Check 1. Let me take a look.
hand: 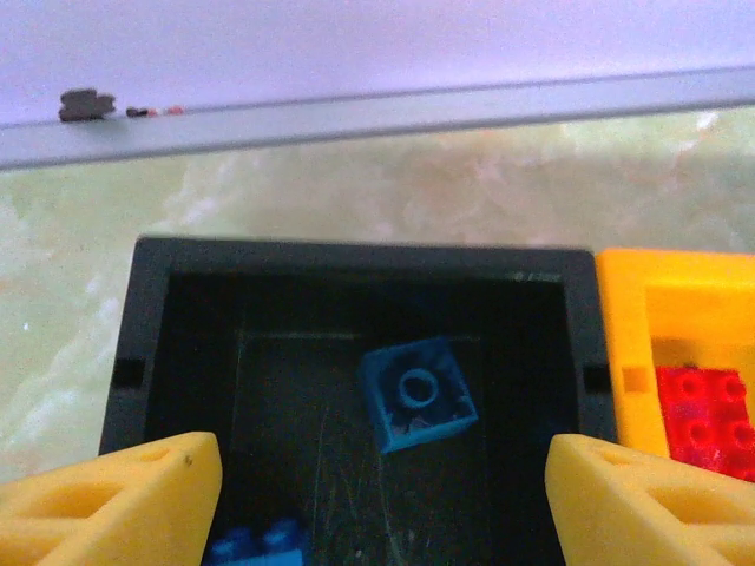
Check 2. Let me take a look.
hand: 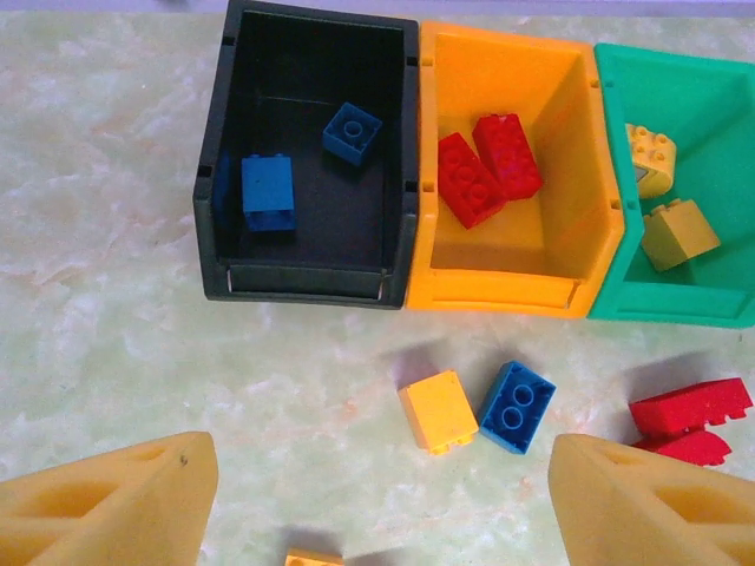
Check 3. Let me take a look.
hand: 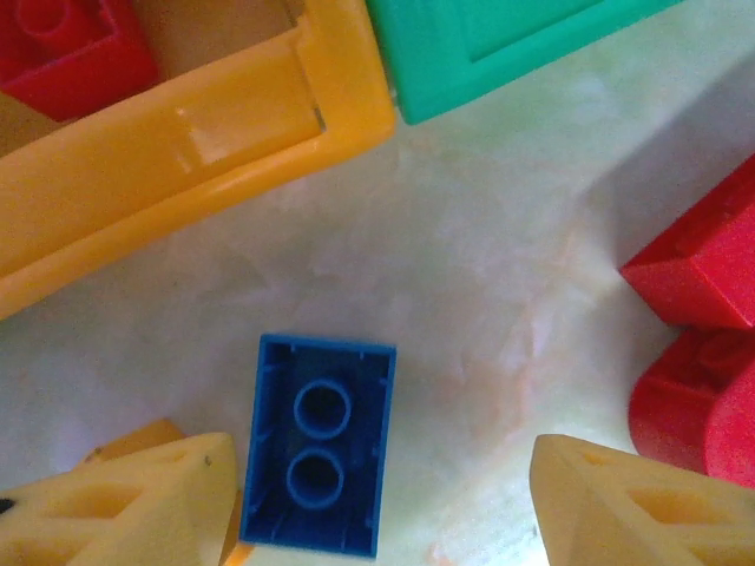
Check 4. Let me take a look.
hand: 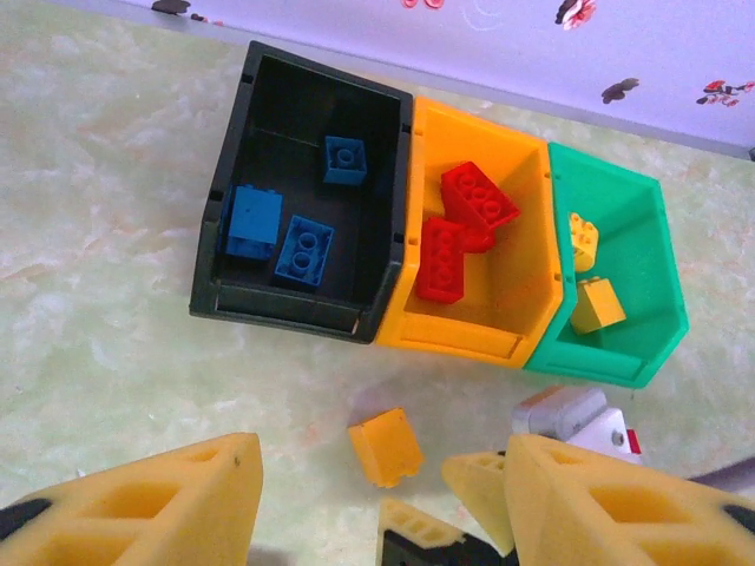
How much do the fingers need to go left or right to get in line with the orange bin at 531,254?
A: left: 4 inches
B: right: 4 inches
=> B
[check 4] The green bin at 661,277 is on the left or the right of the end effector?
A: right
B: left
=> A
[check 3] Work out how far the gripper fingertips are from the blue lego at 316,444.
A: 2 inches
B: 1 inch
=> B
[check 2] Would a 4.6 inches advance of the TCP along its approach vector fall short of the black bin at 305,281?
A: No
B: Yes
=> B
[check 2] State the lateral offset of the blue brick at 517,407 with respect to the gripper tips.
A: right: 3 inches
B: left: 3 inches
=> A
